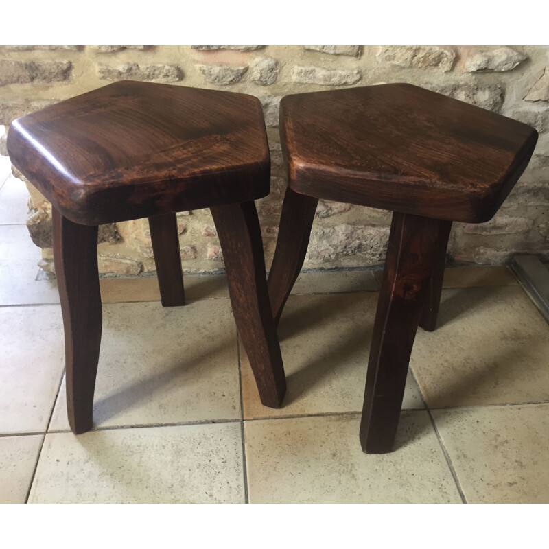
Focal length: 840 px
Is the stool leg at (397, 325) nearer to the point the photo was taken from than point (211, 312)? Yes.
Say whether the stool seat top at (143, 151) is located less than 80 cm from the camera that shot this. No.
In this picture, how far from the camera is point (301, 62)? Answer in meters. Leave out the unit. 1.468
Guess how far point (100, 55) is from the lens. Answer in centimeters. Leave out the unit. 144.7
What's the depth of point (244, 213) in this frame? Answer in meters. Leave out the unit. 1.178
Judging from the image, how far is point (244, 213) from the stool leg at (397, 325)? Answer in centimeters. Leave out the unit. 27.0
